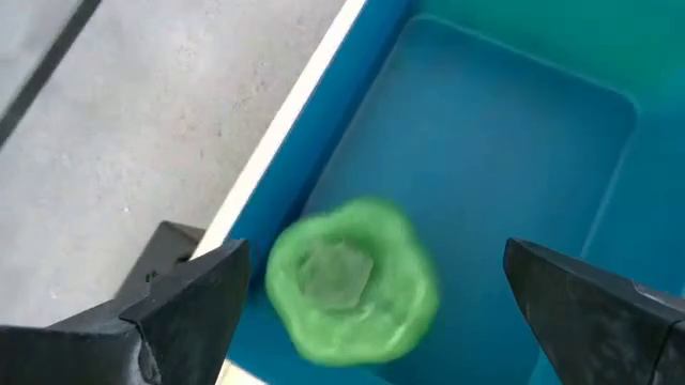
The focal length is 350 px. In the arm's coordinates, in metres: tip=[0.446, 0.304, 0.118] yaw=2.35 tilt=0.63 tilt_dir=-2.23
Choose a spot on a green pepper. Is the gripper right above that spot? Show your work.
Green pepper: at (351, 280)
Spot straight below the gripper: (378, 264)
Error right in the image ≈ -0.011 m
Error up in the image ≈ -0.007 m
Image right, in the arm's axes = (cos(yaw), sin(yaw)) = (cos(2.35), sin(2.35)) = (-0.703, 0.711)
Image up, in the arm's axes = (-sin(yaw), cos(yaw)) = (-0.711, -0.703)
Move = error right × image right + error up × image up = -0.011 × (-0.703, 0.711) + (-0.007) × (-0.711, -0.703) = (0.013, -0.003) m
New position = tip + move = (0.446, 0.304) + (0.013, -0.003) = (0.459, 0.301) m
Distance to move = √(0.013² + (-0.003)²) = 0.013 m
Lined up (within 0.02 m)? 0.013 < 0.02, so yes
